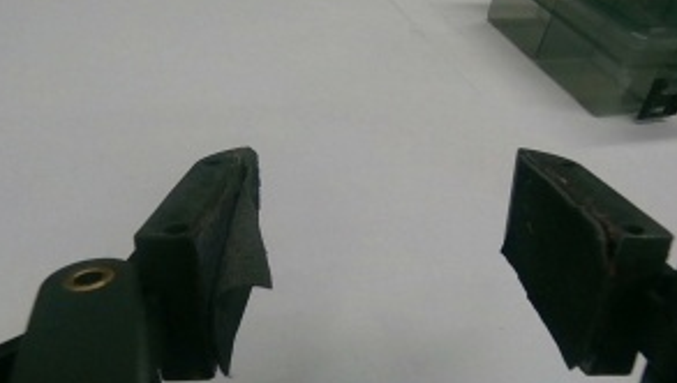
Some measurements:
Between pixel (186, 227) and pixel (659, 61), what's the distance? I need it in centimetres. A rough figure will do. Return JSON. Answer: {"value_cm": 27}
Using depth, how far is pixel (266, 333) from pixel (544, 86)? I need it in centimetres. A rough figure will do. Return JSON. Answer: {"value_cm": 23}
How far away does pixel (389, 121) sit from the point where this was shot? I need it in centimetres. A rough figure will do. Return JSON. Answer: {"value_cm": 25}
